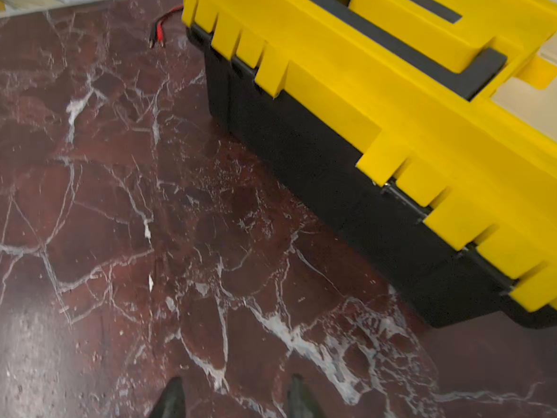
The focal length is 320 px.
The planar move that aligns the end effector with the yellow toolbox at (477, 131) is 126 mm to the right and 47 mm up.
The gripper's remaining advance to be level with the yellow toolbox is 105 mm.
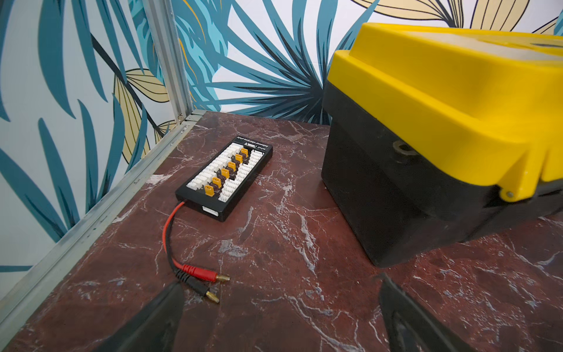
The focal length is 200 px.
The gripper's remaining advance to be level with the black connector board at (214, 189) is 150 mm.
